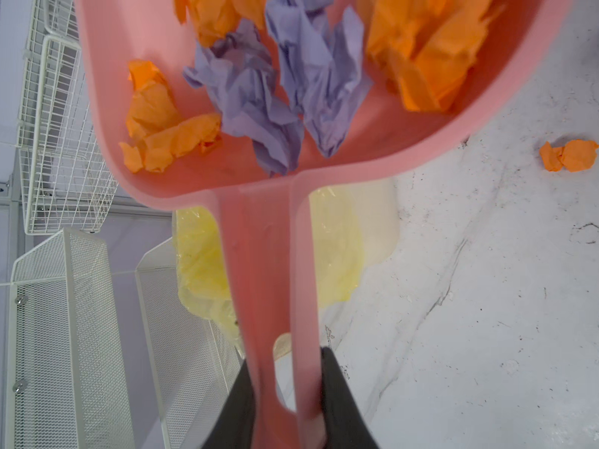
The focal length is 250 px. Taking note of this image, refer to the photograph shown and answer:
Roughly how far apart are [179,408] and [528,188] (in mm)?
598

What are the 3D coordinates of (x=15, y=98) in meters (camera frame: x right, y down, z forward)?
(-0.398, -0.164, 0.335)

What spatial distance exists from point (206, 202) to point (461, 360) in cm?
41.2

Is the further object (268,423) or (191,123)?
(191,123)

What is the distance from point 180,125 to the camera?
0.103 metres

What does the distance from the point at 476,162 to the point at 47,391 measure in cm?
64.6

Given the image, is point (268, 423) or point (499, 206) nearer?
point (268, 423)

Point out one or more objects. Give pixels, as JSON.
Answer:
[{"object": "pink dustpan", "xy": [386, 143]}]

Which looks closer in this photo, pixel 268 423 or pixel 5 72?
pixel 268 423

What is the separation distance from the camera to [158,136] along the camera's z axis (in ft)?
0.330

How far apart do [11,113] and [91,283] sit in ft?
0.859

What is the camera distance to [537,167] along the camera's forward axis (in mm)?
311

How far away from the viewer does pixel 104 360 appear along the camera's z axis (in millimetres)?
300

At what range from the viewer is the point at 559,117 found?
30.0 centimetres

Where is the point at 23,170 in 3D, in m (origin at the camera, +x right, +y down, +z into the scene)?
(-0.445, -0.082, 0.389)

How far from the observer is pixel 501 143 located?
33.1 cm

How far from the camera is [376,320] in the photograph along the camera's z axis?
425 mm

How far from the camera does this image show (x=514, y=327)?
31.8cm
